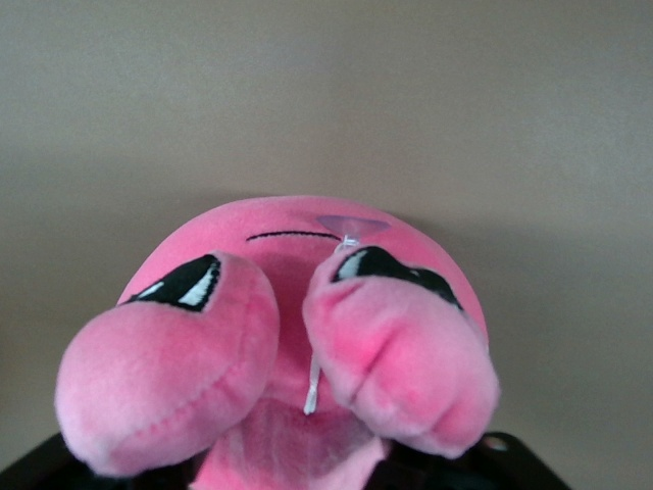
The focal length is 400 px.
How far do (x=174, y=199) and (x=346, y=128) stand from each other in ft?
0.38

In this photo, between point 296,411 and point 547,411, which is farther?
point 547,411

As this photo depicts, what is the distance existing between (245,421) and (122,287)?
168 millimetres

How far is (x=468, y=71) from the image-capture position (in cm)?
22.9

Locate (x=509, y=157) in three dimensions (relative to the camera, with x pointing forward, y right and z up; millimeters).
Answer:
(239, 110, 54)

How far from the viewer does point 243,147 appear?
0.793 feet

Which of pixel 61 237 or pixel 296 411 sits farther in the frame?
pixel 61 237

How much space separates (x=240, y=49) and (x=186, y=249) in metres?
0.13

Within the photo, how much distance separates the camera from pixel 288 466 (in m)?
0.14

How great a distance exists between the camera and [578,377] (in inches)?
10.71

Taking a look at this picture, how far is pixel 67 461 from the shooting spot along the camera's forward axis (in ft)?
0.32

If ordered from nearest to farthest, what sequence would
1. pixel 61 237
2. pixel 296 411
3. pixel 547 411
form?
pixel 296 411 < pixel 61 237 < pixel 547 411

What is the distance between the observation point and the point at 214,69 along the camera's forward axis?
23.2cm

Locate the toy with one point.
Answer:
(307,297)

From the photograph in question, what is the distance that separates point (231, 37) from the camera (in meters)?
0.23

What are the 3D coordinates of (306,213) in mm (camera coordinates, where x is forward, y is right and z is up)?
(160, -9, 13)

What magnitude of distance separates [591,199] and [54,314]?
1.190 ft

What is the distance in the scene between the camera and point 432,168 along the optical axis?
0.24m
